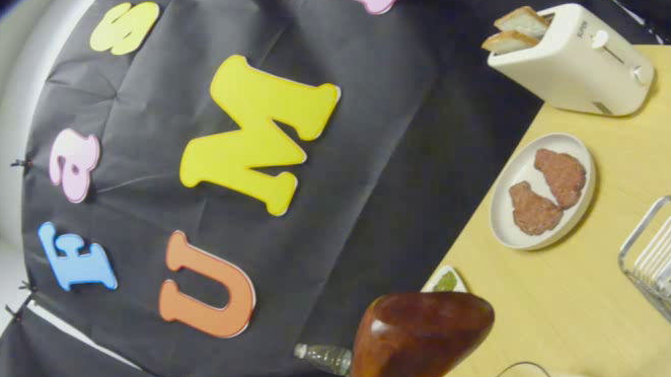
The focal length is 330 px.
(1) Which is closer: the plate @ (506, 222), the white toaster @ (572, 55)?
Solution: the white toaster
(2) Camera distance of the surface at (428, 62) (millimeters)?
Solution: 657 mm
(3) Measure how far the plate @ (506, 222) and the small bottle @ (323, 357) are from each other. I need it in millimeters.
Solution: 441 mm
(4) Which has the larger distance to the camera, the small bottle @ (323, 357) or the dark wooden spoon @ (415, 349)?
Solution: the small bottle
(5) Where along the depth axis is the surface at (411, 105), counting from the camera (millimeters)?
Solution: 685 mm
